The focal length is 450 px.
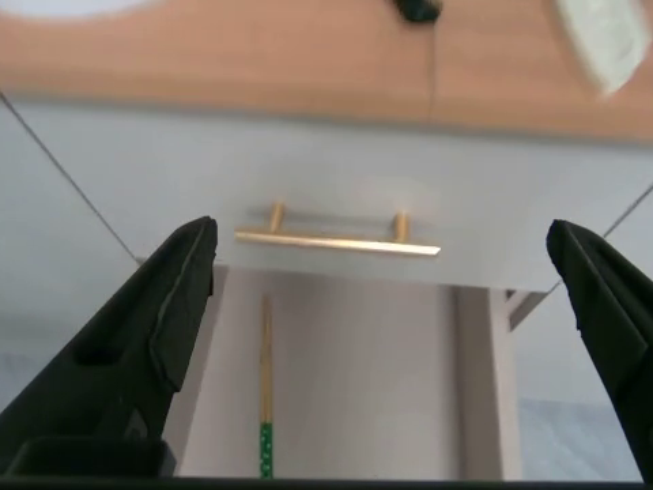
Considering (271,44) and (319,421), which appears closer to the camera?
(271,44)

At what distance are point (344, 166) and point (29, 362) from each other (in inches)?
37.53

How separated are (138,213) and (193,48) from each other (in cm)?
16.0

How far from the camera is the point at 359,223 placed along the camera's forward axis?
14.09 inches

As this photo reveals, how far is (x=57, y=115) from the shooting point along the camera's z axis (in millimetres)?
282

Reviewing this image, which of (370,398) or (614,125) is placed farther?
(370,398)

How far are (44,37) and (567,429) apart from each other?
1.002 metres

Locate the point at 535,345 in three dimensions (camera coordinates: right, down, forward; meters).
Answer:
(0.270, 0.130, 0.567)

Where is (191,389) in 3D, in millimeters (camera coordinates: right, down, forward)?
(-158, 171, 540)

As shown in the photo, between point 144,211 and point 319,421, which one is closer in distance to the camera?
point 144,211

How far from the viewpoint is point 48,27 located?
10.27 inches

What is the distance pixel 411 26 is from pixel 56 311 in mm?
540

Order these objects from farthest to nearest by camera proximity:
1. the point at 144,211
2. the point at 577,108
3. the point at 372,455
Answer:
the point at 372,455 > the point at 144,211 > the point at 577,108

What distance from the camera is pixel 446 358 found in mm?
570

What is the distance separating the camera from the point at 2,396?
0.932 m

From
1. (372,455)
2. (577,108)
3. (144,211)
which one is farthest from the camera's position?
(372,455)

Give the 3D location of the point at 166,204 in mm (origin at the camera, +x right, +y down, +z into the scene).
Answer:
(-123, -31, 356)

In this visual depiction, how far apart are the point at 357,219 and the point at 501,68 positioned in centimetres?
15.1

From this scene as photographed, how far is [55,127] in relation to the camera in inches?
11.50

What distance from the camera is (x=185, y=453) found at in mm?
522

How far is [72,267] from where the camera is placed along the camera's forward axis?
463 mm

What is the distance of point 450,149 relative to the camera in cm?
27.9

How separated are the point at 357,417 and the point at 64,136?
420mm
